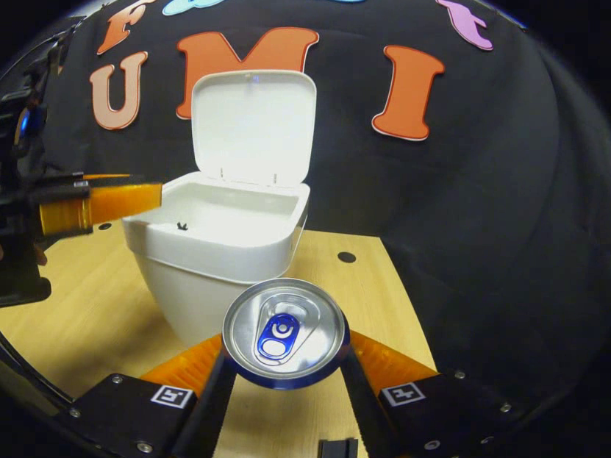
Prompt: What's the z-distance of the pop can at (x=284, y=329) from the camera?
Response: I'd say 10.7 cm.

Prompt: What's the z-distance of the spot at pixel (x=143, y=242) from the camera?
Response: I'd say 20.0 cm.

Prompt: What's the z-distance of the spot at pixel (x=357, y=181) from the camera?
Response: I'd say 60.3 cm.

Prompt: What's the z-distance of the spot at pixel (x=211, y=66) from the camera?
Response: I'd say 40.3 cm.

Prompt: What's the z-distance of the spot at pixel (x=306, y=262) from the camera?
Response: I'd say 60.0 cm.

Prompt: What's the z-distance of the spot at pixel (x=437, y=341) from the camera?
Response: I'd say 67.2 cm.

